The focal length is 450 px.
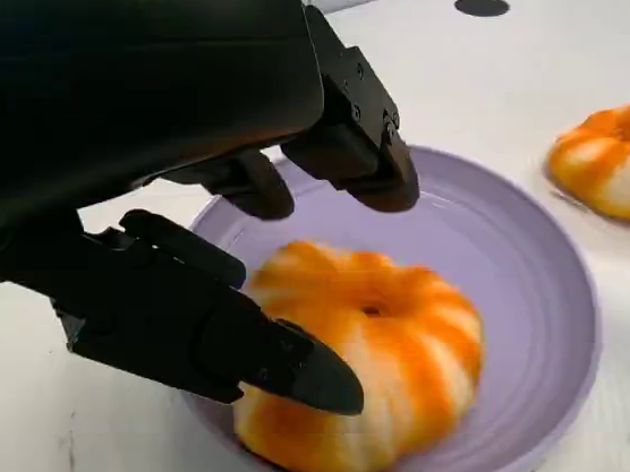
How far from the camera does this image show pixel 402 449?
0.158 m

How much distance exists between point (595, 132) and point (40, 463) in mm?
341

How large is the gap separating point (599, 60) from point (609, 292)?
9.68 inches

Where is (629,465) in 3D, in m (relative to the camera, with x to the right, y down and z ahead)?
(0.125, 0.092, 0.172)

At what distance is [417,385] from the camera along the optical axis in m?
0.157

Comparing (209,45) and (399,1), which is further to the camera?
(399,1)

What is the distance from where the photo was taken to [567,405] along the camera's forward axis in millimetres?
166

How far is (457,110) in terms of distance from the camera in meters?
0.335

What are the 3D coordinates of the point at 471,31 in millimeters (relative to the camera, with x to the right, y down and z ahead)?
(149, -195, 415)

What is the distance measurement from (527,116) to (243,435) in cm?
29.3

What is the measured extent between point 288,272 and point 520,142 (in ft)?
0.675

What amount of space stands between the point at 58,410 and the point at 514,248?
23.8cm

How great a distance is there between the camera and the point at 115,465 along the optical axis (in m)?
0.188

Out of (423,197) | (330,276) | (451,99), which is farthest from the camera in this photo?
(451,99)

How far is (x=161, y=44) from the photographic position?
6.3cm

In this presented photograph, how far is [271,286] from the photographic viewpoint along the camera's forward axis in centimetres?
19.1

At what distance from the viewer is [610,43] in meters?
0.382

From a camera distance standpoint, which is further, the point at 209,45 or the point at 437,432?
the point at 437,432

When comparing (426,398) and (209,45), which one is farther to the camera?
(426,398)

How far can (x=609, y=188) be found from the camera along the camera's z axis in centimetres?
24.6

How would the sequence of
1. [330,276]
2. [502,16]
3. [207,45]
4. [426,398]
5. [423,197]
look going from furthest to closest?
[502,16] > [423,197] > [330,276] > [426,398] > [207,45]

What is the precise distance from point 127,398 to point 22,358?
6.4 centimetres

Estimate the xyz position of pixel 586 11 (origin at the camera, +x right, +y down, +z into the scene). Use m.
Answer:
(0.266, -0.221, 0.424)
